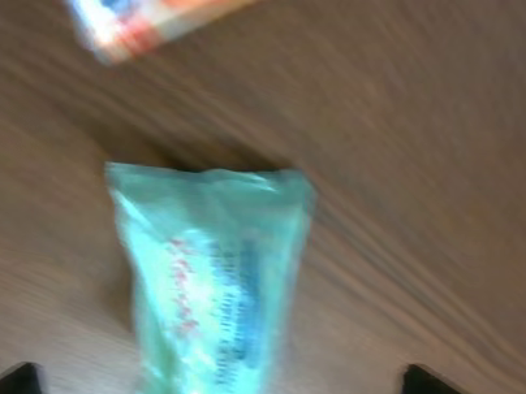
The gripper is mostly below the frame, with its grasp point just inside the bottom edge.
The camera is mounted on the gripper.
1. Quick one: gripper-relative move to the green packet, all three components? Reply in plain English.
For the jaws to reach the green packet, they need to travel 0 in left, 0 in up and 3 in forward.
